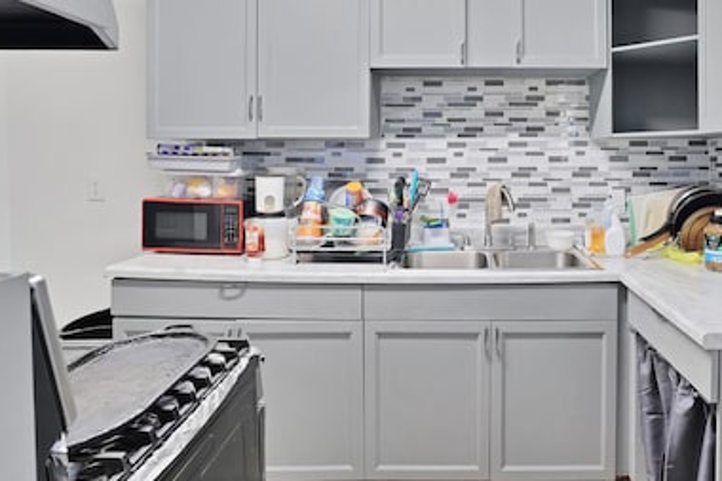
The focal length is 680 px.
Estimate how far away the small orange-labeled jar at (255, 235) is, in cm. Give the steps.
Endpoints: (254, 219), (254, 257)
True size ≈ 16.7 cm
Size in the image = 257 - 219 = 38 px
Depth = focal length × true size / size in the image = 680 × 16.7 / 38 = 298.8 cm
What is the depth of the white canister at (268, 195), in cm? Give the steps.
Endpoints: (270, 175), (270, 215)
True size ≈ 17.5 cm
Size in the image = 215 - 175 = 40 px
Depth = focal length × true size / size in the image = 680 × 17.5 / 40 = 297.5 cm
